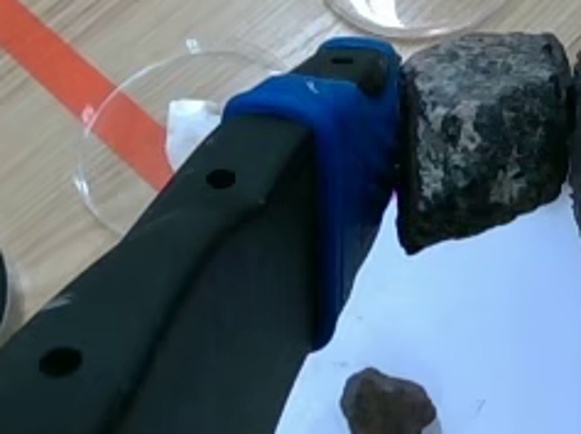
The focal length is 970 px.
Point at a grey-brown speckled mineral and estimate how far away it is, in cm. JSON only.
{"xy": [486, 96], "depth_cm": 13.5}
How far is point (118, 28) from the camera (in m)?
0.413
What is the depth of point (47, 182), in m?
0.370
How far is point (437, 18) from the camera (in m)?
0.404
